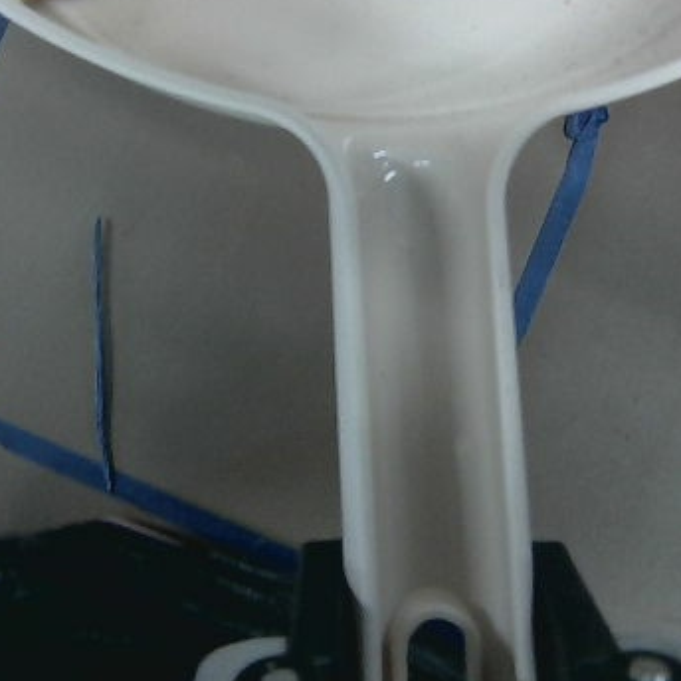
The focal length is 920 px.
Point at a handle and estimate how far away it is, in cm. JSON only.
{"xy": [438, 539], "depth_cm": 15.2}
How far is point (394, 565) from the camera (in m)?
0.15
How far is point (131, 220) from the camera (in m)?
0.36
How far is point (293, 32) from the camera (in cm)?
22.6
